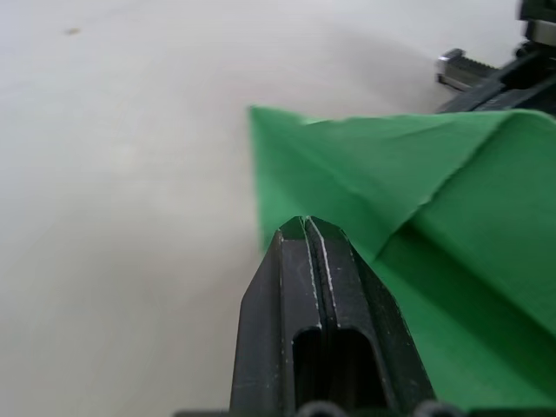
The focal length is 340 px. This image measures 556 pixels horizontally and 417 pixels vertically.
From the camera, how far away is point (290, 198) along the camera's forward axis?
0.107 m

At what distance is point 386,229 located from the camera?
0.097 metres

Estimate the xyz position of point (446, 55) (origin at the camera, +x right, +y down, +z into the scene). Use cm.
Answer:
(7.8, -7.1, 15.6)

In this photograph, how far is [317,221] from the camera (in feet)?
0.261

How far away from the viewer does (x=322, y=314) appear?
60 millimetres

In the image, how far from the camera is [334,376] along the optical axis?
0.060 metres

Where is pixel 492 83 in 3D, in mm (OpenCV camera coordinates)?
(71, -41, 112)

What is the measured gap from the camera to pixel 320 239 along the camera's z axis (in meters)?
0.073

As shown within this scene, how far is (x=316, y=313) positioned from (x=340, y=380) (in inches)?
0.50

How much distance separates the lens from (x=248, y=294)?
0.216ft

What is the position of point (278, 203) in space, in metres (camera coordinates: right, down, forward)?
(0.000, -0.001, 0.107)

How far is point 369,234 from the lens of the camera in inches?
3.88

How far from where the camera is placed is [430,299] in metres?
0.090

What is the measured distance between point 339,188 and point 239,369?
0.202ft
